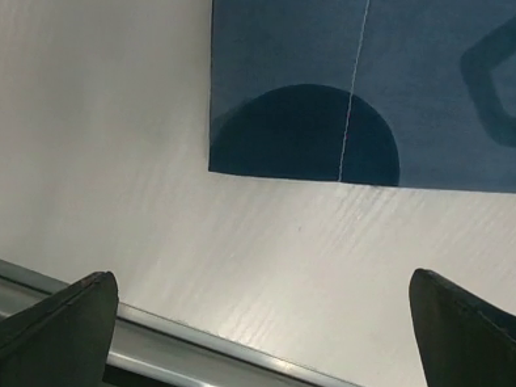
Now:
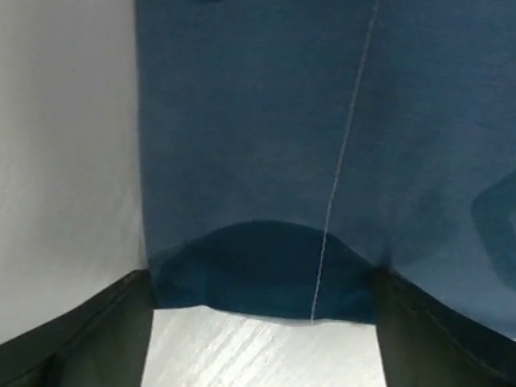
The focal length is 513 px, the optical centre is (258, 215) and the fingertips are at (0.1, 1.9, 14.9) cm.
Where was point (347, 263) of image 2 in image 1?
[368, 122]
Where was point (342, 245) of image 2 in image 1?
[364, 105]
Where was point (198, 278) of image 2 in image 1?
[246, 145]
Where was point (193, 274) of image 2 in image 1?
[244, 138]
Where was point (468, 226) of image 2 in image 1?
[458, 79]
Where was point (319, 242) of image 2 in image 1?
[346, 103]
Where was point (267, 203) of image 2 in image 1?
[307, 68]
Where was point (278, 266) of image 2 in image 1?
[313, 127]
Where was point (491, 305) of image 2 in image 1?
[483, 163]
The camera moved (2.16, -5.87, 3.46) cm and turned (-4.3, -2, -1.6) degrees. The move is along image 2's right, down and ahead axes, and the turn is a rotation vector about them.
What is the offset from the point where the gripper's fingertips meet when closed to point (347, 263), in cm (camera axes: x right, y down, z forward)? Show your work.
Match in image 1: (368, 122)
Lens distortion: small
With the camera's turn undone = (368, 122) rotated by (4.3, 2, 1.6) degrees = (392, 84)
Parallax in y = 84 - 263 = -179 px
Pixels from centre = 84 - 215 = -131 px
Depth = (focal length * move down - pixels from centre * move ahead) / parallax = (513 * (-5.87) - (-131) * 3.46) / (-179) = (-3011.31 - (-453.26)) / (-179) = -2558.05 / (-179) = 14.3 cm
Right of the camera = (x - centre x) * depth / focal length = (347 - 258) * 14.3 / 513 = 2.5 cm
Down from the camera = (y - centre y) * depth / focal length = (263 - 215) * 14.3 / 513 = 1.3 cm
Offset = (right, down, depth) - fingertips = (2.5, 1.3, 14.3) - (0.1, 1.9, 14.9) = (2.4, -0.6, -0.6) cm
Between the fingers? maybe
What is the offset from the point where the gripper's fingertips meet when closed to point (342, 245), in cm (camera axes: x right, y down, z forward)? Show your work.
Match in image 1: (364, 105)
Lens distortion: small
With the camera's turn undone = (364, 105) rotated by (4.3, 2, 1.6) degrees = (389, 66)
Parallax in y = 66 - 245 = -179 px
Pixels from centre = 66 - 215 = -149 px
Depth = (focal length * move down - pixels from centre * move ahead) / parallax = (513 * (-5.87) - (-149) * 3.46) / (-179) = (-3011.31 - (-515.54)) / (-179) = -2495.77 / (-179) = 13.9 cm
Right of the camera = (x - centre x) * depth / focal length = (342 - 258) * 13.9 / 513 = 2.3 cm
Down from the camera = (y - centre y) * depth / focal length = (245 - 215) * 13.9 / 513 = 0.8 cm
Offset = (right, down, depth) - fingertips = (2.3, 0.8, 13.9) - (0.1, 1.9, 14.9) = (2.2, -1.1, -1.0) cm
Between the fingers? maybe
